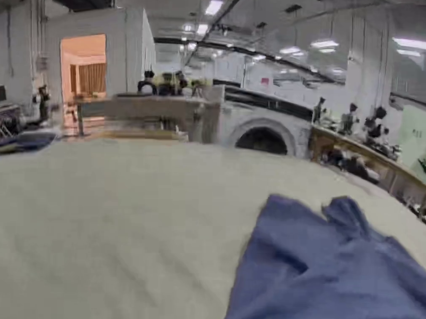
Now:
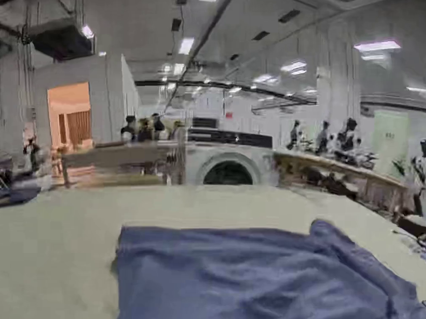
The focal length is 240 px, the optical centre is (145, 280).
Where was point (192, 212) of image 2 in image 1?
[249, 179]
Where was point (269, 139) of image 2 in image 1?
[309, 111]
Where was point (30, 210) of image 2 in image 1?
[38, 161]
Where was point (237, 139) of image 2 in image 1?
[276, 106]
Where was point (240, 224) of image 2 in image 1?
[307, 203]
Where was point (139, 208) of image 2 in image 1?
[183, 165]
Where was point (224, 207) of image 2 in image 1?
[280, 178]
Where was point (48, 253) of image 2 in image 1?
[72, 216]
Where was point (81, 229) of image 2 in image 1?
[115, 184]
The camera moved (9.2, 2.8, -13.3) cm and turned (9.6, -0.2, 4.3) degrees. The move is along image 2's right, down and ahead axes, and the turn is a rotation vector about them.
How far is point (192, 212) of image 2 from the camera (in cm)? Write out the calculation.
In image 1: (249, 179)
Lens distortion: too large to triangulate
Depth by eye ≈ 65.1 cm
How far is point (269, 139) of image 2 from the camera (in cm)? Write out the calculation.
In image 1: (309, 111)
Lens distortion: too large to triangulate
Depth by eye ≈ 120.1 cm
